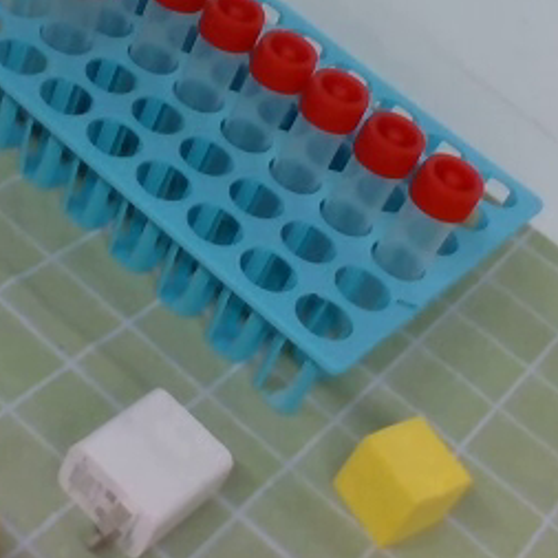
I'm about to grab the yellow cube at [402, 479]. How wide is it? [m] Just the number. 0.048
